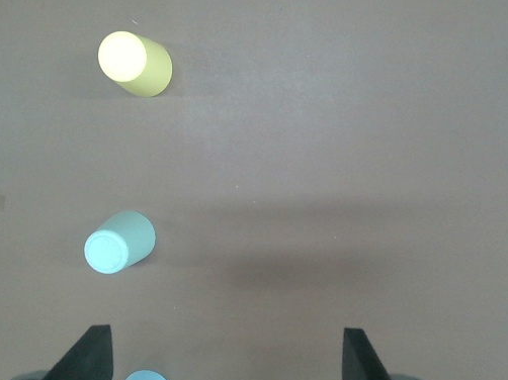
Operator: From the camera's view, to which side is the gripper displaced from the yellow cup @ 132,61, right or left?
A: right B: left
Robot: A
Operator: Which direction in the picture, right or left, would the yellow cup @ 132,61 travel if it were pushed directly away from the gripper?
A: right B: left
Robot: B
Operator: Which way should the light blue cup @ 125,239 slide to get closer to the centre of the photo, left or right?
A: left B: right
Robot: B
